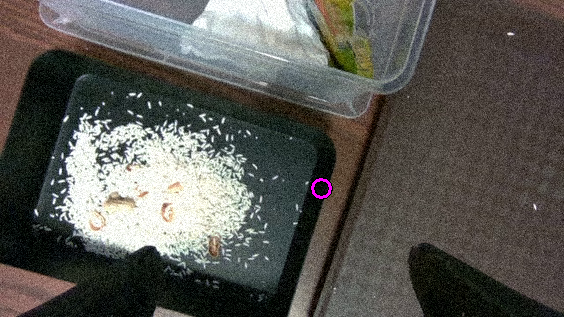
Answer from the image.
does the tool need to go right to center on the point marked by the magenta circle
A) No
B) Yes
B) Yes
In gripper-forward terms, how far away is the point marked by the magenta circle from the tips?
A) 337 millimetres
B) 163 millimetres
B) 163 millimetres
